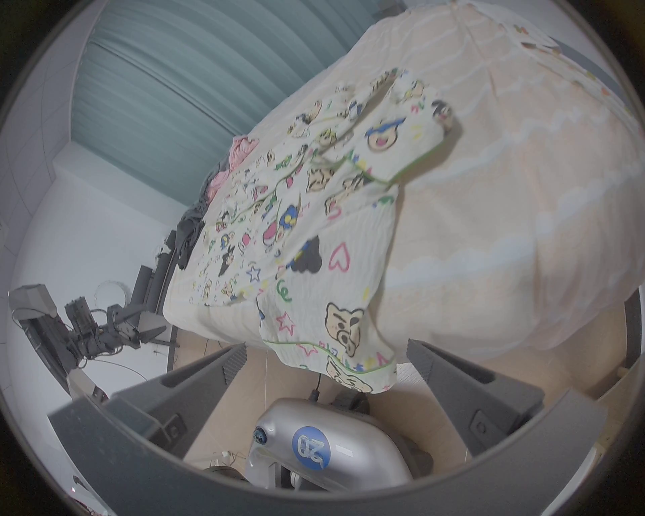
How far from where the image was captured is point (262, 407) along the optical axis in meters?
0.65

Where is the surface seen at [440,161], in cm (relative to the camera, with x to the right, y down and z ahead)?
(9.4, -7.7, 11.1)

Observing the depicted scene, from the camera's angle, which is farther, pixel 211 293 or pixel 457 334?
pixel 211 293

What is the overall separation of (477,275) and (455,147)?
10.6 centimetres

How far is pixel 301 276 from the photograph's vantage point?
15.3 centimetres

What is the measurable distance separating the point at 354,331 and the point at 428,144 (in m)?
0.16

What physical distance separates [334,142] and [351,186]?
0.12 m

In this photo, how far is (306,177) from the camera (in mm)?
215

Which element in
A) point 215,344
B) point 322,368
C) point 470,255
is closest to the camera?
point 470,255

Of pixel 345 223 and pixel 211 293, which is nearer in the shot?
pixel 345 223

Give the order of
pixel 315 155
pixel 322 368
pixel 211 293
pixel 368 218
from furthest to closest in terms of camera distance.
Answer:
pixel 211 293 > pixel 315 155 > pixel 322 368 > pixel 368 218

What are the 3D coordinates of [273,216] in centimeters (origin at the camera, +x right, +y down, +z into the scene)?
(-6.9, -5.9, 23.8)

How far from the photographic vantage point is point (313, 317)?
147mm

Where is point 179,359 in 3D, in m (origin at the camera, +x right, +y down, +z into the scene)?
(-1.756, 1.246, 1.571)

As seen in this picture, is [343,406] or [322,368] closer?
[322,368]

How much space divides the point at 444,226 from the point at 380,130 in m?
0.10

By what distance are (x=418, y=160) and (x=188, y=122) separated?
84.55 inches

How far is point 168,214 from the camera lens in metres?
1.97

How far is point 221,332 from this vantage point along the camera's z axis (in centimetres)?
32.2

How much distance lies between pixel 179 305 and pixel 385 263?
2.349 ft

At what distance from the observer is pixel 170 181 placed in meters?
1.74

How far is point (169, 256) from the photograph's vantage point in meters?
1.92

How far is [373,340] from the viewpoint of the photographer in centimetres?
12.1
